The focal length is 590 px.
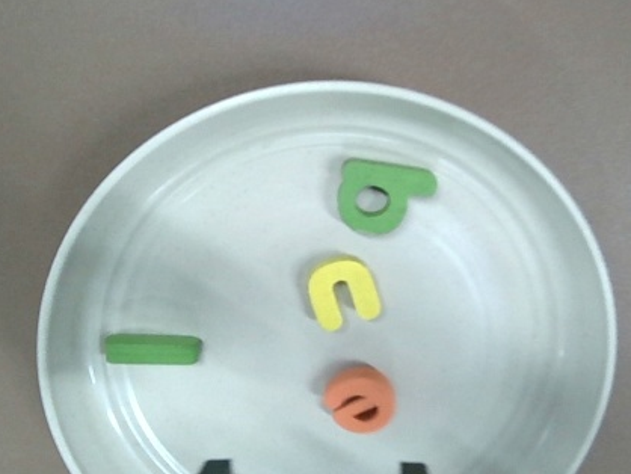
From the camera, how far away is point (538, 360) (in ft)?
0.706

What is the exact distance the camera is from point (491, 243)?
0.208 meters

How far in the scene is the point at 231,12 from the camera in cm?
19.8

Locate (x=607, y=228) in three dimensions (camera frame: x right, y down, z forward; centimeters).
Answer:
(11.1, -0.3, 21.5)

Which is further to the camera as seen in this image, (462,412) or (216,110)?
(462,412)

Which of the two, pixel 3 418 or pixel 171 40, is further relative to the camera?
pixel 3 418

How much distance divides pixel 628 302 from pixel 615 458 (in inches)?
2.85

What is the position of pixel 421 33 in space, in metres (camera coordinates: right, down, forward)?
(0.036, -0.068, 0.200)

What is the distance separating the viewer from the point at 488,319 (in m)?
0.217

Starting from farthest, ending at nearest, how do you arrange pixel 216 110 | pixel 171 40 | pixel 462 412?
pixel 462 412
pixel 171 40
pixel 216 110

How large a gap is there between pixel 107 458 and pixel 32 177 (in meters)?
0.105

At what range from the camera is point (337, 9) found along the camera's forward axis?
198 mm

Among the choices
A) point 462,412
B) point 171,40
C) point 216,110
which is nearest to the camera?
point 216,110

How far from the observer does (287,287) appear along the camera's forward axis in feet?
0.704

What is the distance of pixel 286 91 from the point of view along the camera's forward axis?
178mm

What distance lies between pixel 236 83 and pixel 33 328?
0.118 meters

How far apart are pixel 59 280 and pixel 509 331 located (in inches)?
6.27

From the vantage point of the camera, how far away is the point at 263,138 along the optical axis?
0.193m

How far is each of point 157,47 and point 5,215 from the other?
0.262ft

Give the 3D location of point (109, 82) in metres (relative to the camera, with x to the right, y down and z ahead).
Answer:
(-0.068, -0.051, 0.203)

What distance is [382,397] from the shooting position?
21.9cm

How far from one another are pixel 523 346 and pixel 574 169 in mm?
69

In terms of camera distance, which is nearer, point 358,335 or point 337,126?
point 337,126
